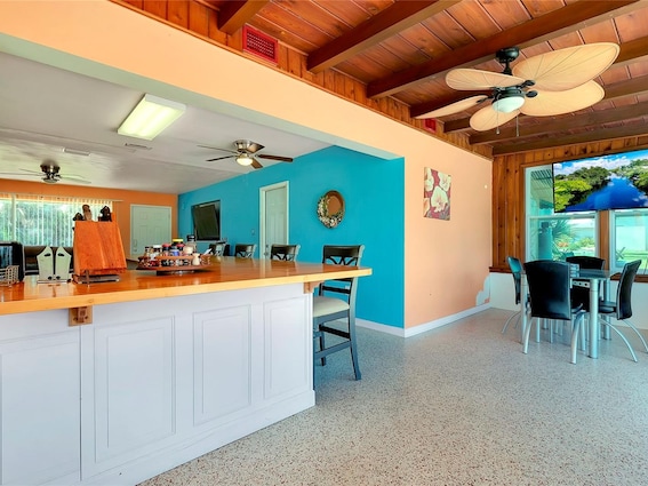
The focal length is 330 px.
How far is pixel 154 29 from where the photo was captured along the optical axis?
195 cm

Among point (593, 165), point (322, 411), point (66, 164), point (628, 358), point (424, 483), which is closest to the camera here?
point (424, 483)

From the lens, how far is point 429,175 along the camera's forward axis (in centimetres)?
403

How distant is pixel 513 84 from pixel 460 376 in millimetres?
2169

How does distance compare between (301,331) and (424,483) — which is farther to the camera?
(301,331)

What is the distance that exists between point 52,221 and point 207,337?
7.85m

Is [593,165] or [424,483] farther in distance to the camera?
[593,165]

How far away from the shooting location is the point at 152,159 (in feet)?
16.9

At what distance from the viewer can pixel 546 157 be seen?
4857 millimetres

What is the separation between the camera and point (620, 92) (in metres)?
3.12

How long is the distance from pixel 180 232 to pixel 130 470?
26.6 ft

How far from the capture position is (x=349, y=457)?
5.41ft

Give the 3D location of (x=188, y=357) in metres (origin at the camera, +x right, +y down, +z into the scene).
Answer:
(-0.66, 0.56, 1.64)

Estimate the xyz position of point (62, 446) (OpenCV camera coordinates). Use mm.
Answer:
(-1021, 795, 1320)

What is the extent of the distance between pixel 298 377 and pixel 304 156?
3539 millimetres

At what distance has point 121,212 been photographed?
801 centimetres

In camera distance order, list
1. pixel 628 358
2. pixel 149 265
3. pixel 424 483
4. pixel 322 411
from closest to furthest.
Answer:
pixel 424 483, pixel 149 265, pixel 322 411, pixel 628 358

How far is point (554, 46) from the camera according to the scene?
2.66m

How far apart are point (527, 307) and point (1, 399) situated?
415 centimetres

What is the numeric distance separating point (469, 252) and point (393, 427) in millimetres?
3505

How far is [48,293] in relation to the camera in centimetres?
114

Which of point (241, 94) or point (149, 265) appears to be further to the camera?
point (241, 94)

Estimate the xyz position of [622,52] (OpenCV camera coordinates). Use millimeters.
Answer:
(2314, -1479, 2547)
